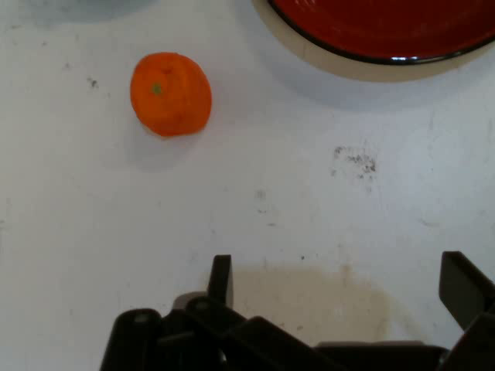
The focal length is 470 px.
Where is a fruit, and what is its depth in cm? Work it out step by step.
Position in the image: (171, 93)
Opposite edges: (170, 52), (170, 136)
Size in pixels = 136 - 52 = 84 px
Physical size ≈ 6.4 cm
Distance from the camera = focal length × physical size / size in pixels = 470 × 6.4 / 84 = 35.8 cm
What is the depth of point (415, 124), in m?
0.366
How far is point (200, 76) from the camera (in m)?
0.374
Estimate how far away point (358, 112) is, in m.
0.374
